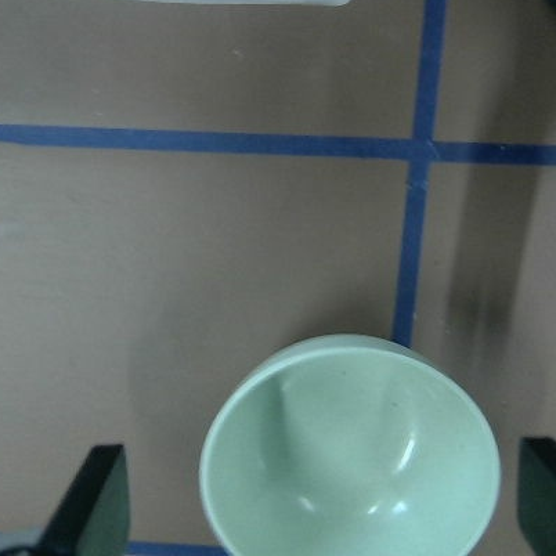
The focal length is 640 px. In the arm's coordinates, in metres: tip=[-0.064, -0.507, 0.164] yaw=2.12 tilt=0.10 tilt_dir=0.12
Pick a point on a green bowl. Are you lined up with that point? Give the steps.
Green bowl: at (346, 448)
Where the gripper would land: (311, 276)
Offset right in the image ≈ 0.017 m
Offset up in the image ≈ -0.096 m
Image right, in the arm's axes = (cos(yaw), sin(yaw)) = (cos(2.12), sin(2.12)) = (-0.522, 0.853)
Image up, in the arm's axes = (-sin(yaw), cos(yaw)) = (-0.853, -0.522)
Move = offset right × image right + offset up × image up = 0.017 × (-0.522, 0.853) + (-0.096) × (-0.853, -0.522) = (0.073, 0.065) m
New position = tip + move = (-0.064, -0.507) + (0.073, 0.065) = (0.009, -0.442) m
Distance to move = √(0.073² + 0.065²) = 0.098 m
Lined up (within 0.02 m)? 0.098 ≥ 0.02, so no
